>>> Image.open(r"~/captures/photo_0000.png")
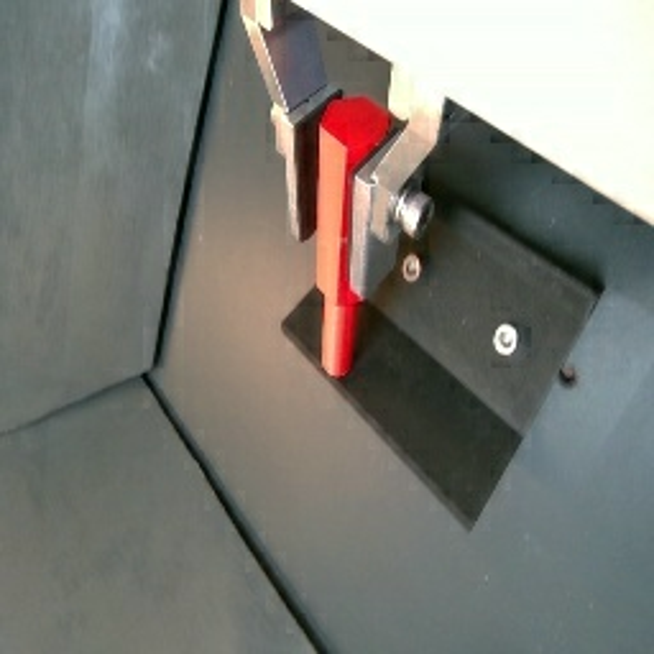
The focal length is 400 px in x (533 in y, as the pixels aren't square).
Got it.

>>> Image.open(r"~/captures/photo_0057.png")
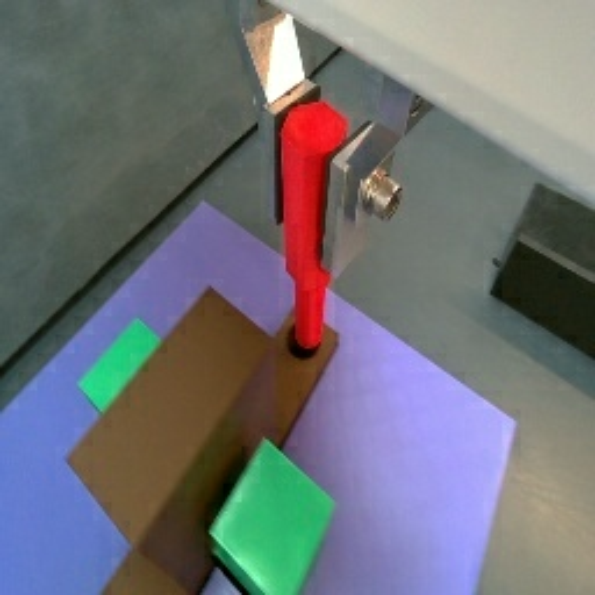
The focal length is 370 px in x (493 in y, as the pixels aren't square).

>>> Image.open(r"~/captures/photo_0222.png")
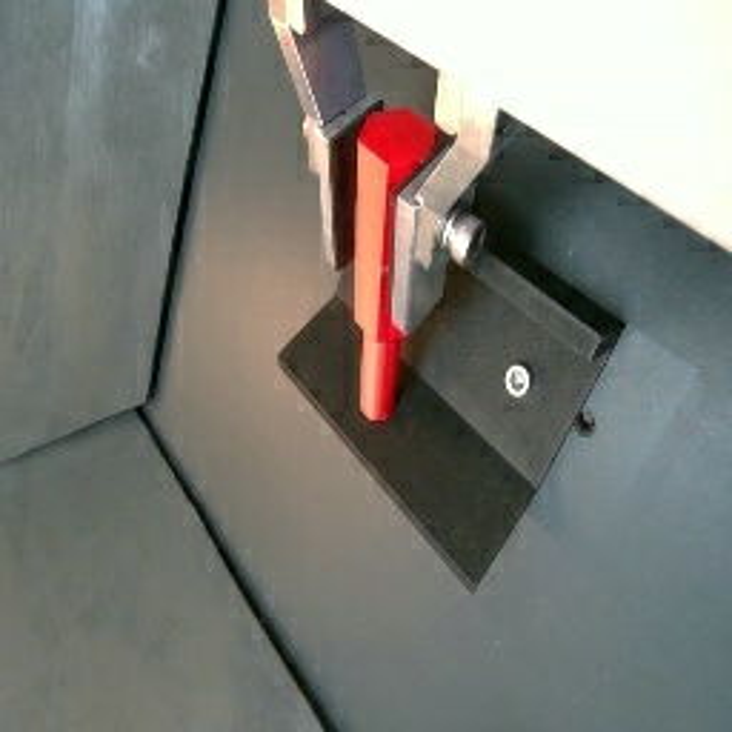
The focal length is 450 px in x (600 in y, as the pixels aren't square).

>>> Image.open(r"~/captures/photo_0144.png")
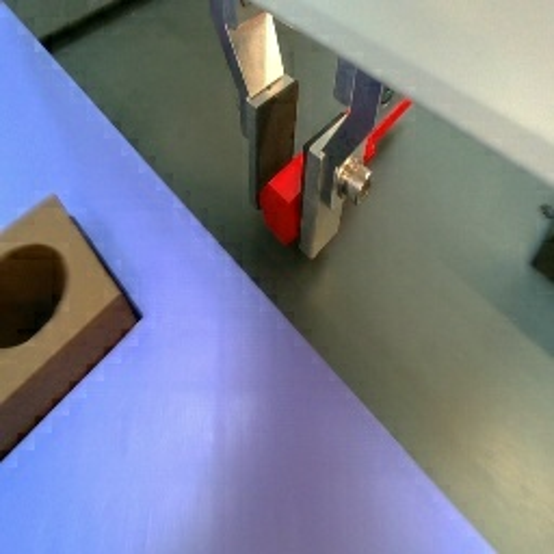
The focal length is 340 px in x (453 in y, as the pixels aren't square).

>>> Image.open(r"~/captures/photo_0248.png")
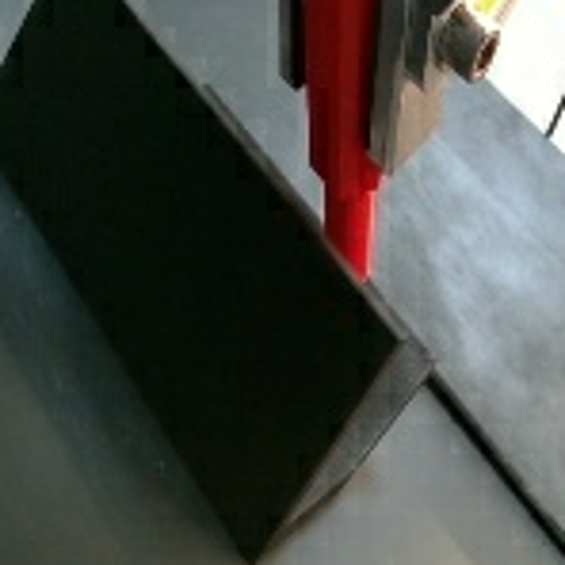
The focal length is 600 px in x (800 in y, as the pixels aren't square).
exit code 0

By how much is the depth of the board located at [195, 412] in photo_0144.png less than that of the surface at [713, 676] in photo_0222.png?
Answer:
3.3 inches
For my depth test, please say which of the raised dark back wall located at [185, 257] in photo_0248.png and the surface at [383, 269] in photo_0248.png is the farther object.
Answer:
The surface at [383, 269] in photo_0248.png
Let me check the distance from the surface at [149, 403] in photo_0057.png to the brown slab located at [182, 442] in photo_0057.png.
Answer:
0.6 inches
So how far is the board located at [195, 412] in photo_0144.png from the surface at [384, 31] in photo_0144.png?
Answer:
2.7 inches
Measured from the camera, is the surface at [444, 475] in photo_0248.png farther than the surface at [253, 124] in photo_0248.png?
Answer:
No
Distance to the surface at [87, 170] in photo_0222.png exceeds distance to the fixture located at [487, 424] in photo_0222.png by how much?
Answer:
4.4 inches
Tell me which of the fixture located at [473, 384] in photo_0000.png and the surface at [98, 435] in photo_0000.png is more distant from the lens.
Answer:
The surface at [98, 435] in photo_0000.png
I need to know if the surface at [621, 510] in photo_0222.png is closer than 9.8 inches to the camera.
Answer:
Yes
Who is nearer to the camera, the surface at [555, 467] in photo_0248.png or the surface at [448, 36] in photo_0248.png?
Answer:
The surface at [448, 36] in photo_0248.png
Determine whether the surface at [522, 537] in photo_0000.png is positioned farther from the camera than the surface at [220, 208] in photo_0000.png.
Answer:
No
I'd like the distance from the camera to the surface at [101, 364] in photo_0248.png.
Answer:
5.5 inches
